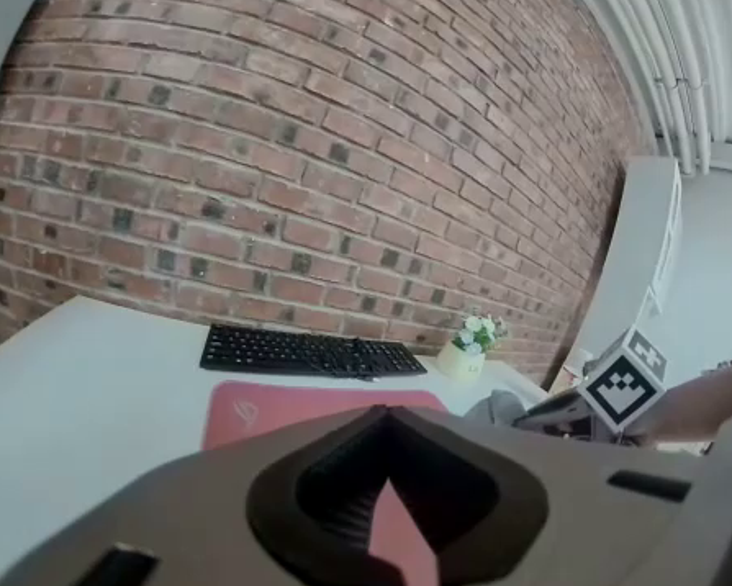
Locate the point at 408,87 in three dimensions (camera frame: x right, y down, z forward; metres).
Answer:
(0.086, -0.455, 0.441)

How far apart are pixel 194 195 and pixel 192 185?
1.8 cm

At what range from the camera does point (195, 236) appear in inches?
16.10

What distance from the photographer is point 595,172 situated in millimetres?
779

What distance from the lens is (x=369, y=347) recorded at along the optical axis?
0.545 metres

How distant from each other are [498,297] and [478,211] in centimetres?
30.7

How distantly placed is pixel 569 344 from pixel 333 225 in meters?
1.449

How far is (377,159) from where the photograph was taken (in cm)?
47.9

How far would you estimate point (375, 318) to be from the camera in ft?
1.985

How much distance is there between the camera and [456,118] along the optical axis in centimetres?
50.1

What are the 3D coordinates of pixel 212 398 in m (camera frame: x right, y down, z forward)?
(-0.208, 0.141, 0.292)

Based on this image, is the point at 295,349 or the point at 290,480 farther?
the point at 295,349

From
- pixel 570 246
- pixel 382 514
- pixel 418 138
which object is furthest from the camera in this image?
pixel 570 246

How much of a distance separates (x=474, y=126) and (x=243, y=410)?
2.509 ft

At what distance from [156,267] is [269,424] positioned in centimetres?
36.7

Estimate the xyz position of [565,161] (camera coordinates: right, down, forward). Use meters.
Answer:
(0.741, -0.497, 0.683)

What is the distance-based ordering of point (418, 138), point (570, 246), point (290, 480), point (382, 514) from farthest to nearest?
point (570, 246), point (418, 138), point (382, 514), point (290, 480)

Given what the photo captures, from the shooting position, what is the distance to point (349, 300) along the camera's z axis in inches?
22.21

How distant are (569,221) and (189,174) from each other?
1221 mm

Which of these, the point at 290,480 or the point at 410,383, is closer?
the point at 290,480

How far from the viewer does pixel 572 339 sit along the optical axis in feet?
3.712

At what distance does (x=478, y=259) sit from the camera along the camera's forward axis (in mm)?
669

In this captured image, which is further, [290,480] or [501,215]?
[501,215]
